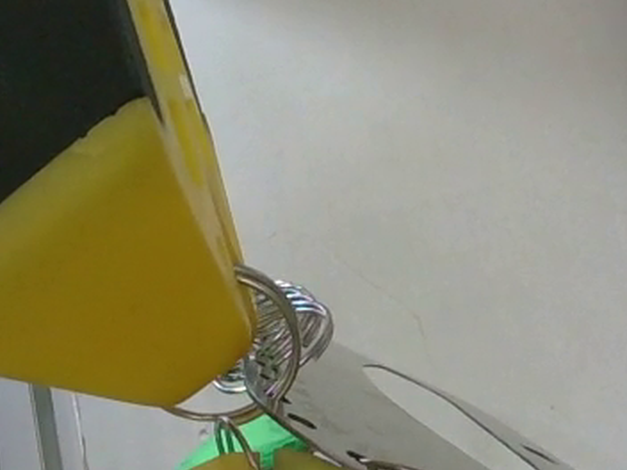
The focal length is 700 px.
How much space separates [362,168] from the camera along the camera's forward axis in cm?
27.1

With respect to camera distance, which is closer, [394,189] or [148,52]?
[148,52]

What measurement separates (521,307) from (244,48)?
0.148 meters

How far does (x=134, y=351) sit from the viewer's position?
75 millimetres

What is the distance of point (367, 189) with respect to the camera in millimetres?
270

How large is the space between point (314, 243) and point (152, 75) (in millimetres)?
207

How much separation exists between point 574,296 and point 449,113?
0.080 m

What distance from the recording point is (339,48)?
279 millimetres

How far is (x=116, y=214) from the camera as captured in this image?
0.205ft

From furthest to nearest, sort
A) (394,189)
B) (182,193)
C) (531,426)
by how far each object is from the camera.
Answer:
(394,189)
(531,426)
(182,193)

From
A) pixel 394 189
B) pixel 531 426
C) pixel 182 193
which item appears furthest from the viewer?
pixel 394 189

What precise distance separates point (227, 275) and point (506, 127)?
0.678 feet

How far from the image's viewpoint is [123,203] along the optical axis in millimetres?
62

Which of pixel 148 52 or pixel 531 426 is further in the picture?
pixel 531 426

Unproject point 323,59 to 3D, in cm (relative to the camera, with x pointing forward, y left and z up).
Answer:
(28.0, -0.4, 7.0)

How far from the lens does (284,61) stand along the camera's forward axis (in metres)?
0.283

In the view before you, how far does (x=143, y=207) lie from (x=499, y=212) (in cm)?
21.2

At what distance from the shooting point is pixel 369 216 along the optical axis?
0.268 m

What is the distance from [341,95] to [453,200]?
60 mm

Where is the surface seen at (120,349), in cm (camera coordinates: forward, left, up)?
(7.4, 2.1, -1.2)

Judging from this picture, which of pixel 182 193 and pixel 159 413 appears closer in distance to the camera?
pixel 182 193

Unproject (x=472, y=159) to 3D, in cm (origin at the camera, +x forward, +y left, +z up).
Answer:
(26.3, -5.8, 2.8)

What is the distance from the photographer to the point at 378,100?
273 millimetres
